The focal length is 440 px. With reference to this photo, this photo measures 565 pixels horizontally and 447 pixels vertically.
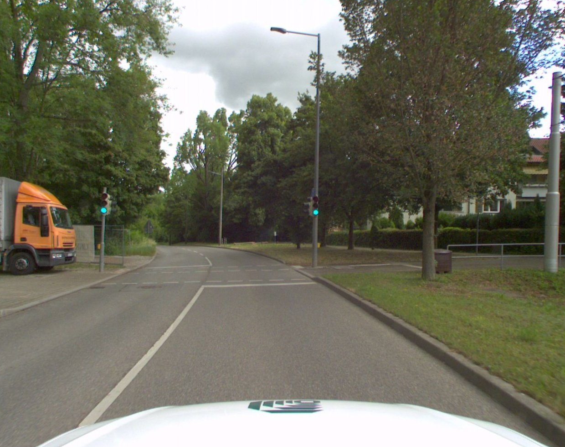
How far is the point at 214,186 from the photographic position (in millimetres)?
69773

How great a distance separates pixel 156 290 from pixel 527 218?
22637 millimetres

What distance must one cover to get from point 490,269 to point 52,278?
15439 mm

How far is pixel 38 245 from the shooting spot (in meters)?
16.1

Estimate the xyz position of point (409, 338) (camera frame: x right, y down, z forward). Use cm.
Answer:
(179, 161, 628)

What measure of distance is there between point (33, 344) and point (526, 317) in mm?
7357

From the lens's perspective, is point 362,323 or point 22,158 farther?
point 22,158

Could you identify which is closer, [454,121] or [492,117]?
[492,117]

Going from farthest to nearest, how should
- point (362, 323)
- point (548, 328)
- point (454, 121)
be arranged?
point (454, 121), point (362, 323), point (548, 328)

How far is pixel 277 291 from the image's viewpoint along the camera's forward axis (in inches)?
462

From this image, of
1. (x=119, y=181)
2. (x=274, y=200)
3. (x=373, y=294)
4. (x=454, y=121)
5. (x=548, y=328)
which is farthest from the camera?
(x=274, y=200)

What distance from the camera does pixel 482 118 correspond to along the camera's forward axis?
9604mm

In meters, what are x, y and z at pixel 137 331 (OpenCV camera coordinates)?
(-2.35, 1.73, 7.09)

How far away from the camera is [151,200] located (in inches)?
1403

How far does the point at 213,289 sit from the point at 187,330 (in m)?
5.44

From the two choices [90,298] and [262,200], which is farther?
[262,200]

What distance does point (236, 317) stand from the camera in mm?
8137

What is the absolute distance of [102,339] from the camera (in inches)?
258

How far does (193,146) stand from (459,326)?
65.3m

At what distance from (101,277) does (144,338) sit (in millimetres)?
10482

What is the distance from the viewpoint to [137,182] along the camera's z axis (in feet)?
102

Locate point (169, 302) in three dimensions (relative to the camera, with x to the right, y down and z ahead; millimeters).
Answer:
(-2622, 1794, 10099)

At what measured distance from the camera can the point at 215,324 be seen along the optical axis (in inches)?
298
